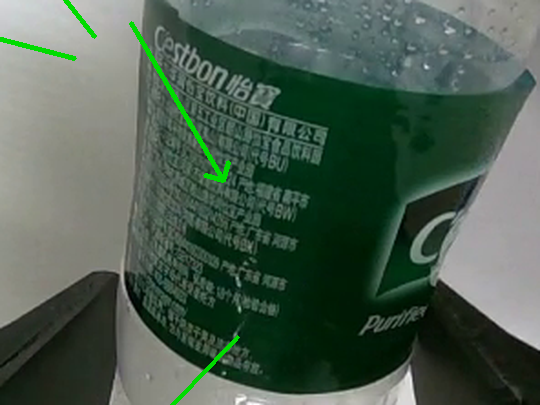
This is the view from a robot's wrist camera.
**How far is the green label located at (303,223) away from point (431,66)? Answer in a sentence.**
The distance of the green label located at (303,223) from point (431,66) is about 0.028 metres.

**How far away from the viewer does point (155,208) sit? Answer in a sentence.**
Measured from the camera, point (155,208) is 0.115 metres away.

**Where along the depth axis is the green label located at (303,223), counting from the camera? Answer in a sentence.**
The picture puts the green label located at (303,223) at a depth of 0.101 metres.

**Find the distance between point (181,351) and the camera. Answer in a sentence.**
The camera is separated from point (181,351) by 0.120 metres.

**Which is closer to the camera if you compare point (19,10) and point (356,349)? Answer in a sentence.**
Comparing point (19,10) with point (356,349), the nearer to the camera is point (356,349).

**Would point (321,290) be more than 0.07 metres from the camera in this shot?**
Yes.

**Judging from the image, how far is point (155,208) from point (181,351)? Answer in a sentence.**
As the crow flies, point (155,208) to point (181,351) is 0.025 metres.

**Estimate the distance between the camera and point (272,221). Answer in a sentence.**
Point (272,221) appears at a camera distance of 0.102 metres.

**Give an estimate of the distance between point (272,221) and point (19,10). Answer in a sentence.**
Point (272,221) and point (19,10) sit about 0.145 metres from each other.

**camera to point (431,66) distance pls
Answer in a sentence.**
Point (431,66) appears at a camera distance of 0.095 metres.

